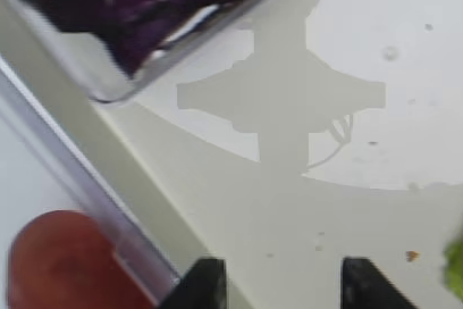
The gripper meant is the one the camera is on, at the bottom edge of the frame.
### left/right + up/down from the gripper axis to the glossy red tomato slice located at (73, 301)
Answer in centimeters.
Left: 7.6 centimeters, down: 4.9 centimeters.

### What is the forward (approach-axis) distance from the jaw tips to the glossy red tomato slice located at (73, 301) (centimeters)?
About 7.2 centimeters.

